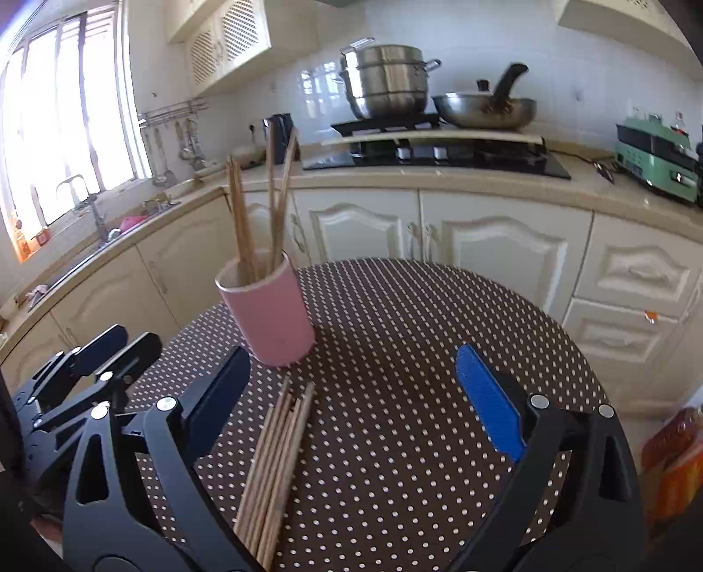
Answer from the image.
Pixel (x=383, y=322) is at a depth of 33.2 cm.
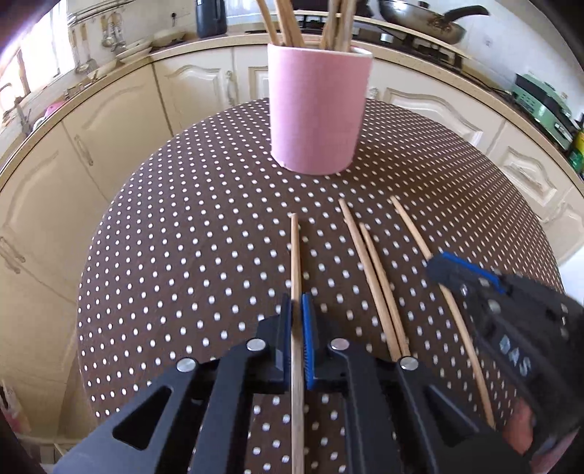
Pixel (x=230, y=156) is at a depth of 19.8 cm.
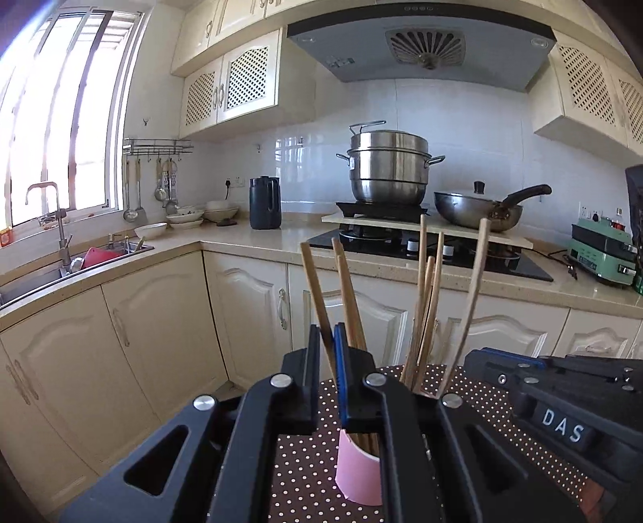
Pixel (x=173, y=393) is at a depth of 78.4 cm.
